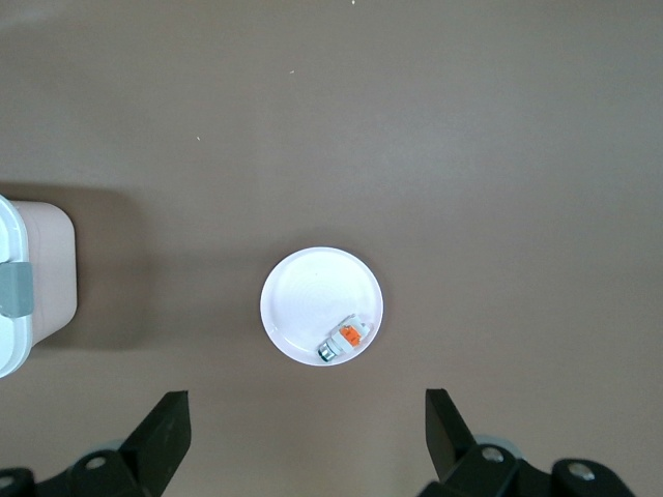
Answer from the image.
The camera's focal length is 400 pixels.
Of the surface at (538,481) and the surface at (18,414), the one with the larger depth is the surface at (18,414).
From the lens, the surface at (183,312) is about 62.5 centimeters away.
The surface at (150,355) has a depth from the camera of 63.5 centimeters.
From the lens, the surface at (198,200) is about 60.3 centimeters away.
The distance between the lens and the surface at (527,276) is 61.0 centimeters.
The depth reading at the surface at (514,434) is 64.3 centimeters.
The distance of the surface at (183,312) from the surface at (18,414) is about 33.2 centimeters.
